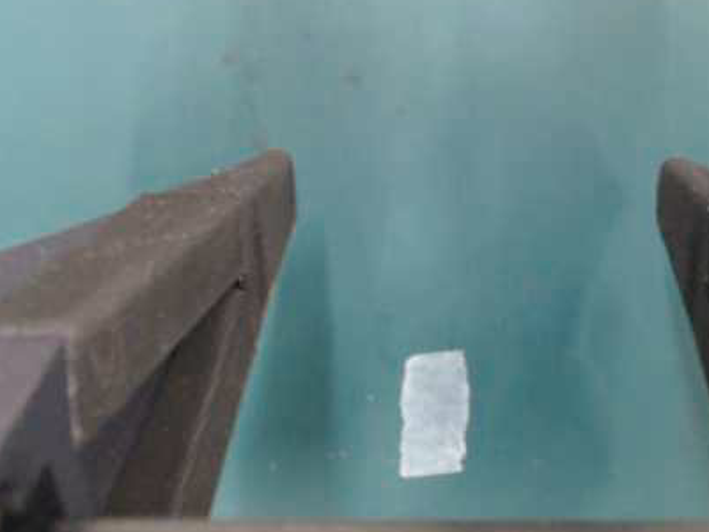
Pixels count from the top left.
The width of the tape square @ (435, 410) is 11 millimetres.
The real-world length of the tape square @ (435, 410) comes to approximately 19 millimetres.
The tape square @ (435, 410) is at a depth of 173 millimetres.
